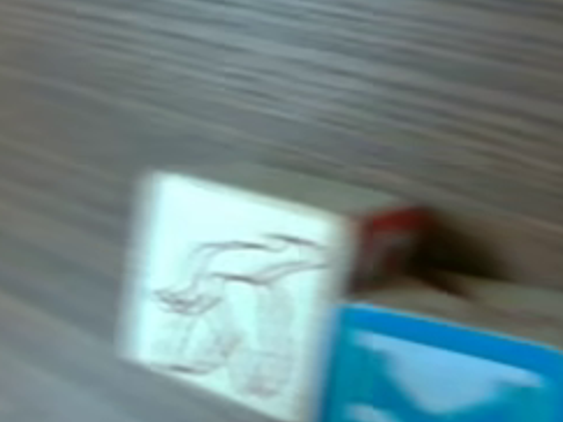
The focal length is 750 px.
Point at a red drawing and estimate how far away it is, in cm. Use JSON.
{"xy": [228, 302], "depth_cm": 10.2}
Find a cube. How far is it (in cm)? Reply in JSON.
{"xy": [469, 365], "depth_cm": 8.5}
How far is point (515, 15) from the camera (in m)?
0.108
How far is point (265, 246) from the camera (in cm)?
9.9
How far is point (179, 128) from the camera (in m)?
0.140
